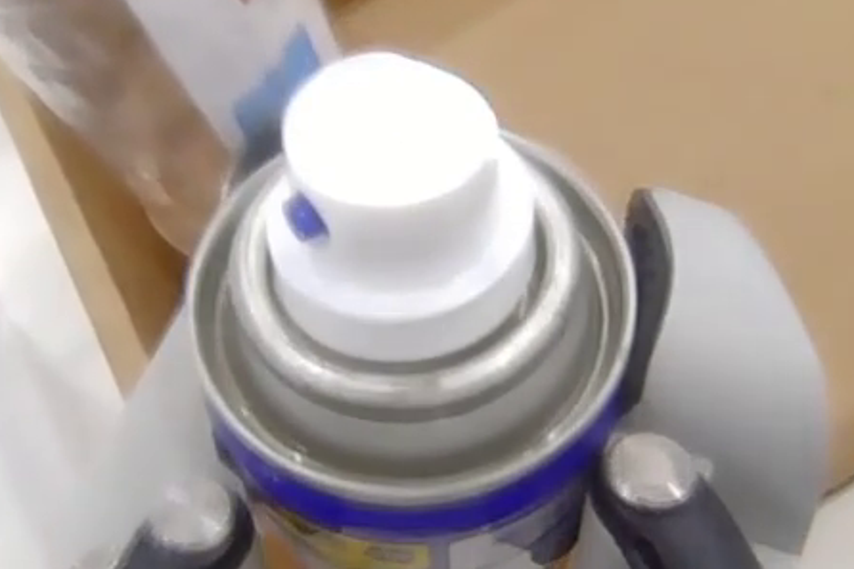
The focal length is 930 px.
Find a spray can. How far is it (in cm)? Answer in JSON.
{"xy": [410, 303], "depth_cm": 6.9}
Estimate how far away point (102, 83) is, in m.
0.178
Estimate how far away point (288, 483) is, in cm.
8.0
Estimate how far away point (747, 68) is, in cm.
25.9
